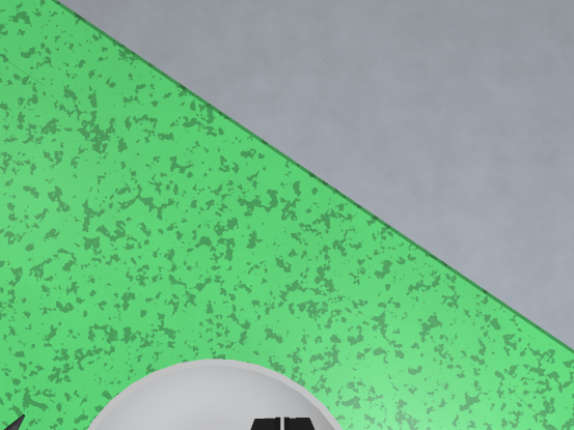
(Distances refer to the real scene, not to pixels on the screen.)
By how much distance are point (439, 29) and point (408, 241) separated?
801mm

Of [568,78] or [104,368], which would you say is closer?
[104,368]

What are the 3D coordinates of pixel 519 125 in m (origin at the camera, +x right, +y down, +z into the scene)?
(0.442, -0.170, 0.928)

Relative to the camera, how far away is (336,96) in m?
0.914

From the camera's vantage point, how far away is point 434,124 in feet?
3.023

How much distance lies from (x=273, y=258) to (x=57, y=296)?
0.357ft

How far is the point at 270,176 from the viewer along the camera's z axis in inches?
9.50

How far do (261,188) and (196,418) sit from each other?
118mm

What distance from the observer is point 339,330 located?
0.799 feet

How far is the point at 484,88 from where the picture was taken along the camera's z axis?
924mm

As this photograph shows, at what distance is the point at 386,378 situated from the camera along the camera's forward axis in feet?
0.803

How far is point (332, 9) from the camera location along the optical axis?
0.912 metres

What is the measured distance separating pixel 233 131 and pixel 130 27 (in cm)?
77.4

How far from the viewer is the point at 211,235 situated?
240 millimetres

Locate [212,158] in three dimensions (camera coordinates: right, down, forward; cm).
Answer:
(-3.7, -2.9, 24.0)

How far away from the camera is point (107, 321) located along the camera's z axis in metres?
0.239

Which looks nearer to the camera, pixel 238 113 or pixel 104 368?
pixel 104 368

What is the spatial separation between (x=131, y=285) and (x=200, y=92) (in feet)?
2.364

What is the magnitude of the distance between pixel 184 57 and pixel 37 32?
27.58 inches

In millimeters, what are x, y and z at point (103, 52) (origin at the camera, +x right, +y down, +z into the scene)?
(-91, -81, 237)
